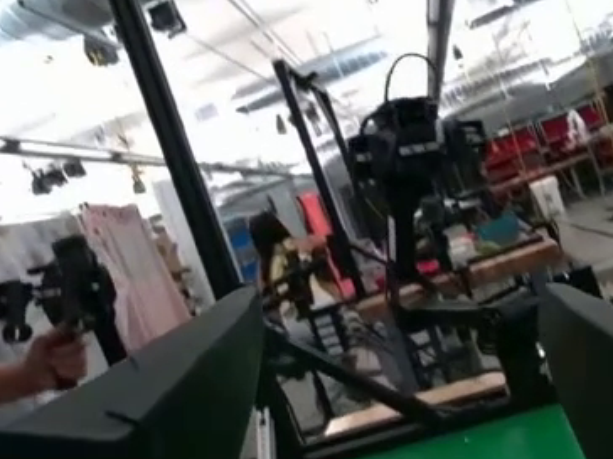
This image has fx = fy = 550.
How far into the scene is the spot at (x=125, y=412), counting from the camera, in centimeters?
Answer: around 6.5 cm
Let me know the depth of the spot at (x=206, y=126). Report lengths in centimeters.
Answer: around 511.3 cm
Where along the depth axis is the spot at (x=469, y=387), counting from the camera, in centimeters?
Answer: around 86.4 cm
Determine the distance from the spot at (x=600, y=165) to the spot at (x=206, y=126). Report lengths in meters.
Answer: around 3.782 m
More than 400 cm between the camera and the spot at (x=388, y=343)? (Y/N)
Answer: N
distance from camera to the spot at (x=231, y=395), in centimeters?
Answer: around 9.1 cm
